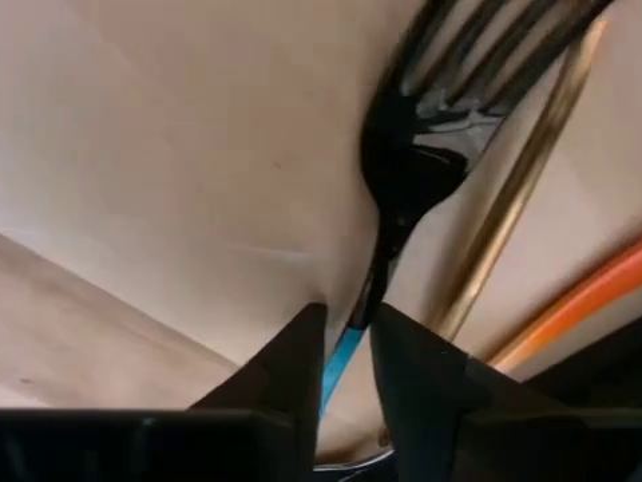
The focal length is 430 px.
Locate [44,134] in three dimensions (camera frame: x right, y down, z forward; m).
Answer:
(-0.046, -0.018, 0.070)

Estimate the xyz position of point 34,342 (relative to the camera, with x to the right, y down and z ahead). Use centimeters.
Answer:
(-6.6, 2.3, 9.7)

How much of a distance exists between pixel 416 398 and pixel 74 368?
83mm

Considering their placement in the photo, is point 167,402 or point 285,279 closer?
point 285,279

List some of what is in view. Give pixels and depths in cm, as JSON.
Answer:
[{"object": "blue-handled fork", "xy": [399, 188], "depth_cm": 8.0}]

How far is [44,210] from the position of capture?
78 millimetres

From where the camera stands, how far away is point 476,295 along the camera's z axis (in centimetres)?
9.6

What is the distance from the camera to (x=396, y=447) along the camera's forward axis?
0.084 metres

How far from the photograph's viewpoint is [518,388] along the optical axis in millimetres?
65

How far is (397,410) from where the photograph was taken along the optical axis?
0.082 metres

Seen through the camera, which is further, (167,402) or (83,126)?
(167,402)

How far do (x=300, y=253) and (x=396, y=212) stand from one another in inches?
0.86

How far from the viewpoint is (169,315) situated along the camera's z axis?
97mm

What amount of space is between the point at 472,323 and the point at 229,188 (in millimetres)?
67

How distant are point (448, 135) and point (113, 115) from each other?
0.056 metres

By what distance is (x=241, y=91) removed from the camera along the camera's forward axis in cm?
7.0

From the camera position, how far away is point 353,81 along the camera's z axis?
0.226 ft
